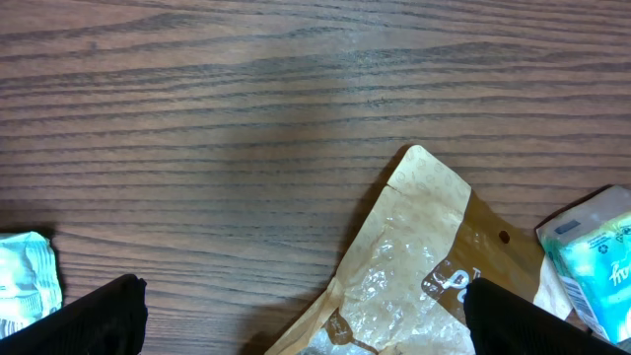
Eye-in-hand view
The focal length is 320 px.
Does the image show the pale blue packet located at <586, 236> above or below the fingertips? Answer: above
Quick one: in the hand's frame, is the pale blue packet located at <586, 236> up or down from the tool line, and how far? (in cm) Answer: down by 2.5
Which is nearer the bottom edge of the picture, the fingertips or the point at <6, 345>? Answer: the point at <6, 345>
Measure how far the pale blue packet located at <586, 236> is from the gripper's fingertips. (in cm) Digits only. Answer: 15.8
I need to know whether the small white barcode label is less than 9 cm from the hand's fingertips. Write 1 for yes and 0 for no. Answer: 0
